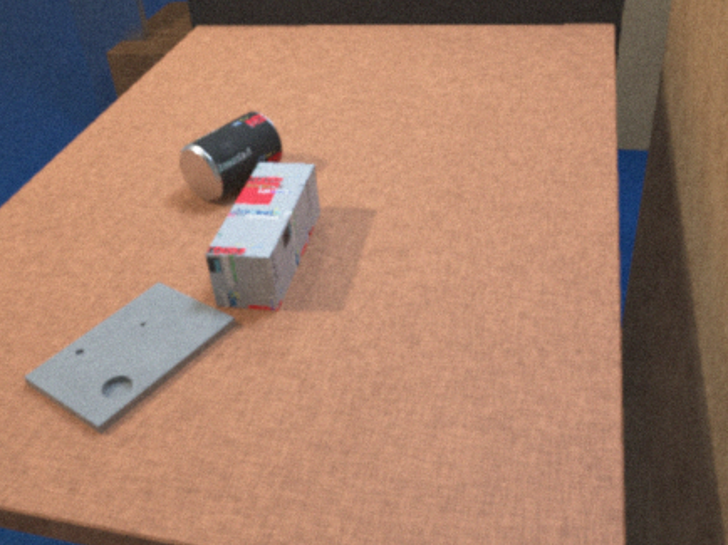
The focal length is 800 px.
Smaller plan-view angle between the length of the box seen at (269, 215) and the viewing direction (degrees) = 14
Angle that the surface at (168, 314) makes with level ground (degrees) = 0
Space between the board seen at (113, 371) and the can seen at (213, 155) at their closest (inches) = 6
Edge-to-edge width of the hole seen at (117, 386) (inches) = 1
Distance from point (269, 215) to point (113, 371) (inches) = 8
